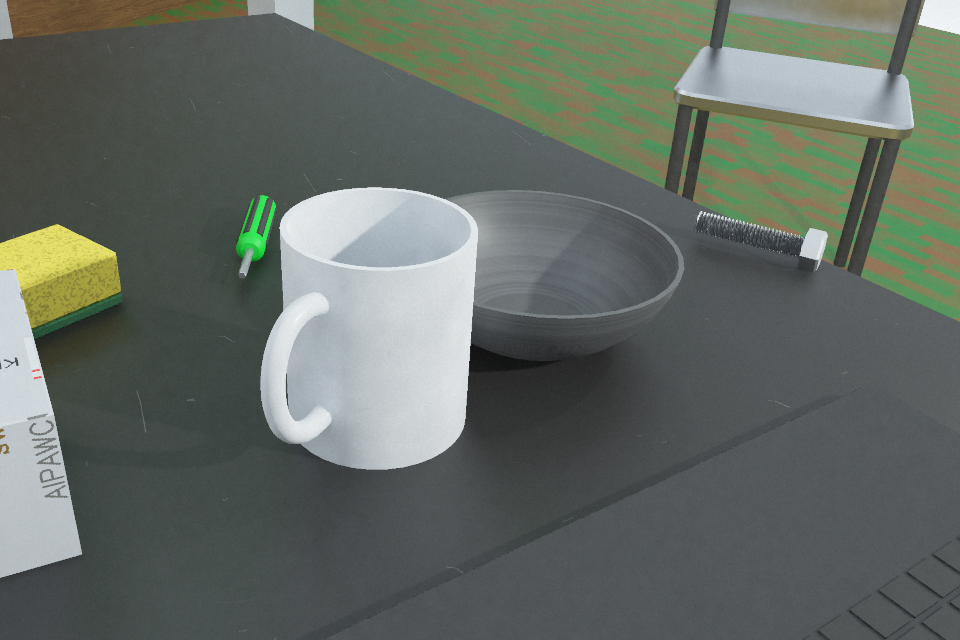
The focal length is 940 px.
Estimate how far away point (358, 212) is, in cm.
46.1
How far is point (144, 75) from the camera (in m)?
0.94
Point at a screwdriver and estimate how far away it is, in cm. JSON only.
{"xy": [255, 231], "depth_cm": 60.5}
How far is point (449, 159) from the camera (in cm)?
78.8
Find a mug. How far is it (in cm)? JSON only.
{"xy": [372, 327], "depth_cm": 39.8}
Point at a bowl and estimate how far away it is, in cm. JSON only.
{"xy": [564, 273], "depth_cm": 59.5}
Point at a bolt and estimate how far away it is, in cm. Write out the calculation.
Position in the image: (767, 238)
Opposite edges: (696, 221), (822, 252)
Apparent span = sqrt((822 - 696)^2 + (252 - 221)^2) = 130 px
Actual span: about 8.8 cm
Depth = focal length * actual span / apparent span = 940 * 8.8 / 130 = 63.6 cm
